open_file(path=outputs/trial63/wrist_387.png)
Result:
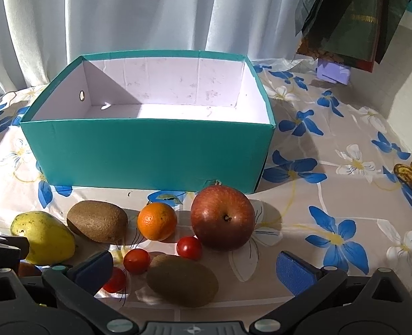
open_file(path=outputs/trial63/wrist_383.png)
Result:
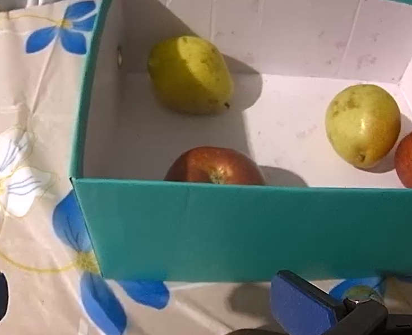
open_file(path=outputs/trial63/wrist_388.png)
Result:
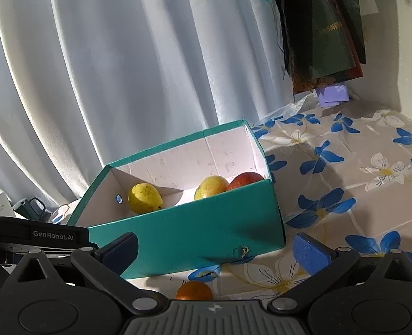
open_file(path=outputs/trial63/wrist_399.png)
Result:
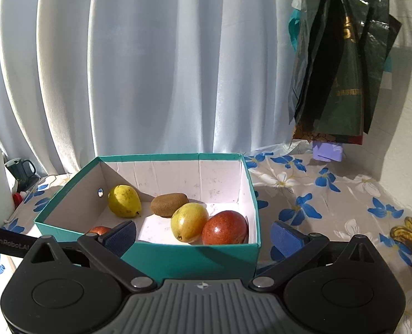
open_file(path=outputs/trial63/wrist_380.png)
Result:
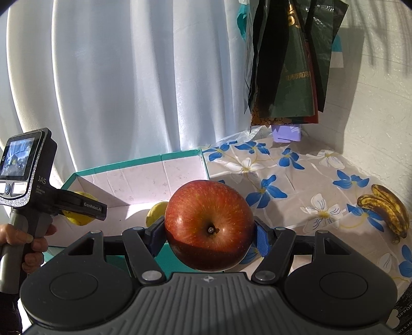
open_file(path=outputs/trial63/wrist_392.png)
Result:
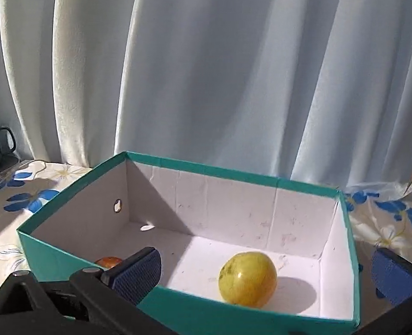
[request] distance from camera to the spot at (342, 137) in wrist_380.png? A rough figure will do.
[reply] 45 cm
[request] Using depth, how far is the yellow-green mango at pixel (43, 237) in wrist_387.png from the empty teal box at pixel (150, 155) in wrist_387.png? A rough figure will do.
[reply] 14 cm
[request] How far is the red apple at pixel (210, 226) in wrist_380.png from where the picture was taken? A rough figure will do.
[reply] 11 cm
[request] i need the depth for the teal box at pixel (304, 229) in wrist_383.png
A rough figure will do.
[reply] 21 cm
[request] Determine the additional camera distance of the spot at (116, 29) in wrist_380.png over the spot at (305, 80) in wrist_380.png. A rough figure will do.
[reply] 6 cm
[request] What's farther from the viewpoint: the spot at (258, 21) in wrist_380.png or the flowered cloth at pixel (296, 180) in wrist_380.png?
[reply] the flowered cloth at pixel (296, 180) in wrist_380.png
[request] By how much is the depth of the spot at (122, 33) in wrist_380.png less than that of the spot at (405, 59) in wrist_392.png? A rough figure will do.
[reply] 11 cm
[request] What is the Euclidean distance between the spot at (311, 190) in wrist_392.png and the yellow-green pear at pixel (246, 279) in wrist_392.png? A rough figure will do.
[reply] 14 cm
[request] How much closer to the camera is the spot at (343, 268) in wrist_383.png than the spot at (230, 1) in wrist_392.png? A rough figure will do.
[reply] 23 cm
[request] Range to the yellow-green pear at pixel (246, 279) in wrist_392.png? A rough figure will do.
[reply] 31 cm
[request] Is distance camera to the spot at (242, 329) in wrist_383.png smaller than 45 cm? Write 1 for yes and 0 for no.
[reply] 1
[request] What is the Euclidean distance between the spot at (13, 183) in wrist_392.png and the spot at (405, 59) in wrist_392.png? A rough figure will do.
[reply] 77 cm
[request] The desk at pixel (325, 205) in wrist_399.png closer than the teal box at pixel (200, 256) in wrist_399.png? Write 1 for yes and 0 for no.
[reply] 0
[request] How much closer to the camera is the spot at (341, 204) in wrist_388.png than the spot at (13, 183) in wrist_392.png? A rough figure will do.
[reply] 24 cm
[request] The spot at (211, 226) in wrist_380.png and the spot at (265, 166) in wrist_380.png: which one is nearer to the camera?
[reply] the spot at (211, 226) in wrist_380.png
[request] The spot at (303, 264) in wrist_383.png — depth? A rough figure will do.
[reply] 24 cm
